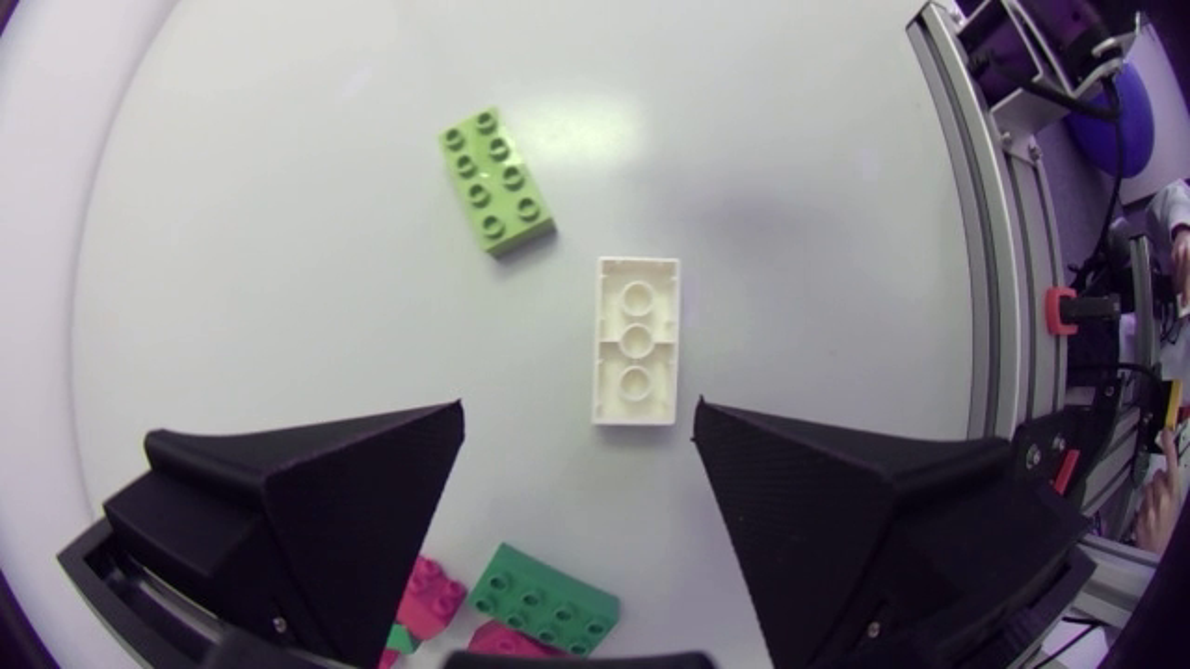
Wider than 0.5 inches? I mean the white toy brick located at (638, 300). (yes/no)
yes
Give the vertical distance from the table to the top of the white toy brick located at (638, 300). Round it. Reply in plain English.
Its top is 1 inch up.
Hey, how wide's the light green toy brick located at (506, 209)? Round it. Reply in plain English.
1 inch, roughly.
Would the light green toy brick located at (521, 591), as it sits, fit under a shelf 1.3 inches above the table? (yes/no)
yes
